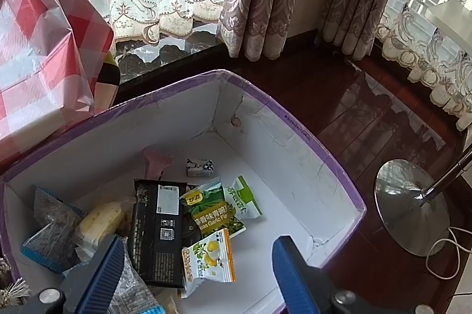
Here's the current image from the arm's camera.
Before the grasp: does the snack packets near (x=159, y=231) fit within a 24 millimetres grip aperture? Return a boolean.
False
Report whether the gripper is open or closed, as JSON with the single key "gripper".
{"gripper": "open"}
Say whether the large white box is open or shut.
The box is open at the top.
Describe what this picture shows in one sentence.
A gripper is held over a white box with purple edges that holds several snack packets and a black package, with a red and white checked cloth on the left, patterned curtains behind and a round metal stand base on the dark floor to the right.
